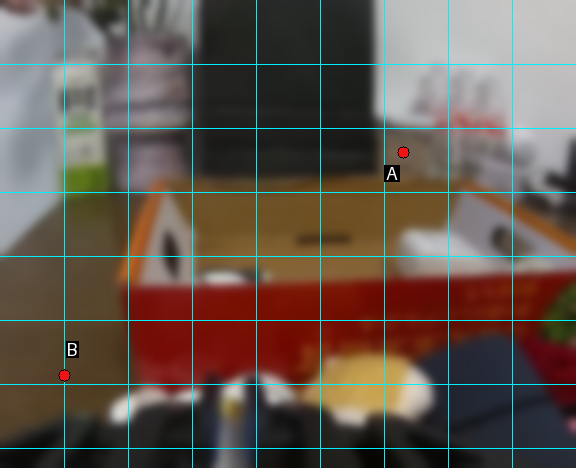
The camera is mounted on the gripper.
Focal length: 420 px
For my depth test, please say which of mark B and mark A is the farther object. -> Mark A.
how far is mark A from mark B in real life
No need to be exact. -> Around 0.58 meters.
